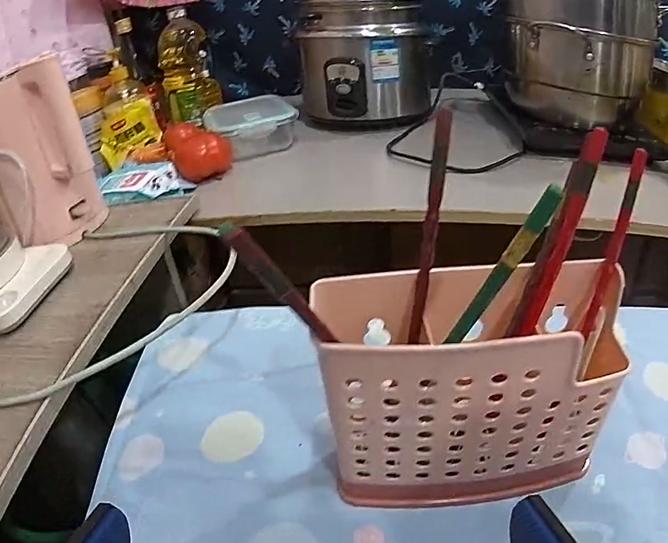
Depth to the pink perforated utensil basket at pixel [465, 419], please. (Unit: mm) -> Estimated at 252 mm.
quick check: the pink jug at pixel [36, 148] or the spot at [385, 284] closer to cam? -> The spot at [385, 284] is in front.
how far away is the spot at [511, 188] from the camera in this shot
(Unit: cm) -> About 62.9 cm from the camera.
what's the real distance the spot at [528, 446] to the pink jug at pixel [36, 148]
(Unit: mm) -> Estimated: 572 mm.
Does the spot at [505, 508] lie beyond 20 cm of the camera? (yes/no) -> Yes.
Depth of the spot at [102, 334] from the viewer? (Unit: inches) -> It's 16.3 in away.
